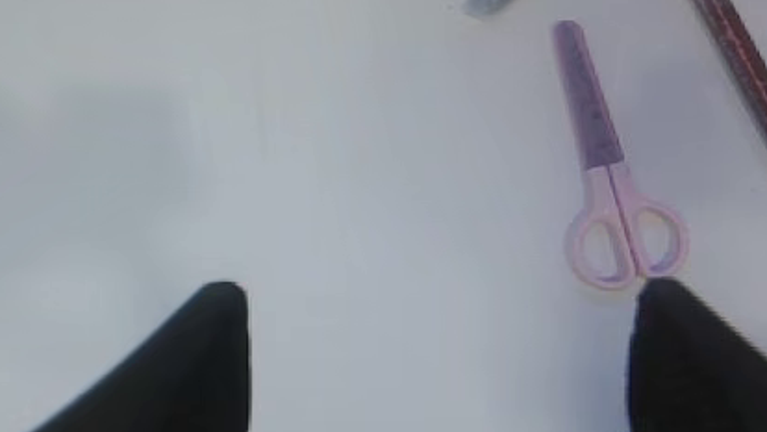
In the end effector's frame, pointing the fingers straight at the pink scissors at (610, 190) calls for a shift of 0.078 meters to the right and 0.109 meters down.
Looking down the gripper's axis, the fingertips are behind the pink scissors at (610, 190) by 0.264 meters.
